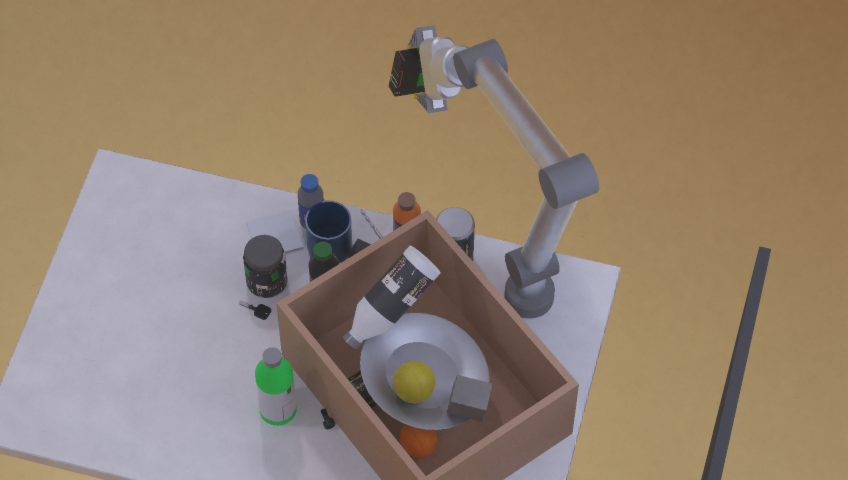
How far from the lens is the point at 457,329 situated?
142.99 inches

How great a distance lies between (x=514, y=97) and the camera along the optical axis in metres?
3.508

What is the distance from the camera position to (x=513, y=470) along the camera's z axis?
3588 millimetres

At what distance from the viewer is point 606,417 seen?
4582mm

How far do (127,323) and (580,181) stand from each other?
34.73 inches

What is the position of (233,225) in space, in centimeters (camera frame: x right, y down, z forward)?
(-32.8, -2.5, 384.4)

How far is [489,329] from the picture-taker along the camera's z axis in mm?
3673

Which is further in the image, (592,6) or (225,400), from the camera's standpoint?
(592,6)

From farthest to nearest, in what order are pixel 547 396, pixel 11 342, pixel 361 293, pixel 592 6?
pixel 592 6
pixel 11 342
pixel 361 293
pixel 547 396

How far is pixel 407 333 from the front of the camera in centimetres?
361.4

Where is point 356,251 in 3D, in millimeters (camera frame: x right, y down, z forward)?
(-114, 19, 3778)

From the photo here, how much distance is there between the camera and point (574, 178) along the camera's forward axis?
3294 millimetres

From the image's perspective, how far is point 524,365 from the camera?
3.620m

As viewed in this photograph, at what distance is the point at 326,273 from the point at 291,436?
0.899ft

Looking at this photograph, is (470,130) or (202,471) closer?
(202,471)

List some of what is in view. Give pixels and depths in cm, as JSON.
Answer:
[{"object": "box", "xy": [406, 73], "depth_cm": 388.8}, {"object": "plate", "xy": [428, 349], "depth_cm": 361.4}]

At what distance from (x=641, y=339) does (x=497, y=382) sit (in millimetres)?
1054

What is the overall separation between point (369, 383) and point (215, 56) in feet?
5.584
